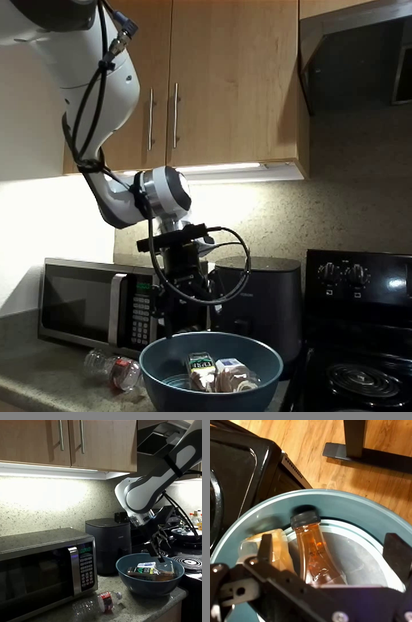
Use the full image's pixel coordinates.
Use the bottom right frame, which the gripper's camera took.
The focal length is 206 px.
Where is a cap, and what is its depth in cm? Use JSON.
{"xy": [305, 520], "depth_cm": 26.9}
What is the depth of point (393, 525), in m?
0.22
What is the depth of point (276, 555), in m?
0.28
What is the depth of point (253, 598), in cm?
11.6
